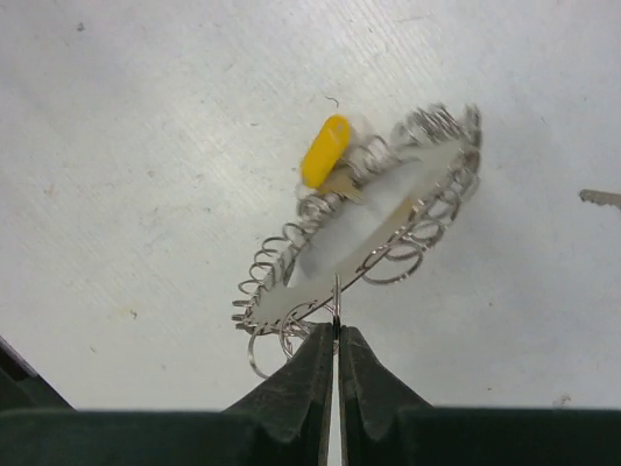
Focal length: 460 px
To pick up the yellow key @ x=330, y=145, how wide is it across in mm?
17 millimetres, roughly.

how long the yellow key @ x=330, y=145 is in mm?
It measures roughly 46 millimetres.

